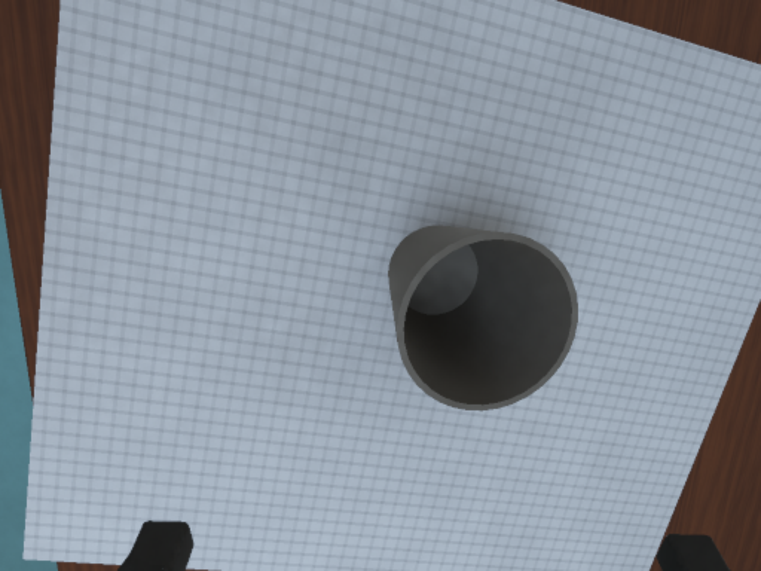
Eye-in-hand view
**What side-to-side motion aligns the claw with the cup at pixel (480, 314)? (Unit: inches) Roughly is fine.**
right 2

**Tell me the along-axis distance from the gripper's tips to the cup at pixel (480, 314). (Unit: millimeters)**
185

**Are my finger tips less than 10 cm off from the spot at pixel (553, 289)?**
No.

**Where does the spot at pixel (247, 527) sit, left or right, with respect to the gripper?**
left

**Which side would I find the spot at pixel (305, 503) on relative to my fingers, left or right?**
left

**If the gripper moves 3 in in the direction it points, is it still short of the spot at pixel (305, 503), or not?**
Yes.

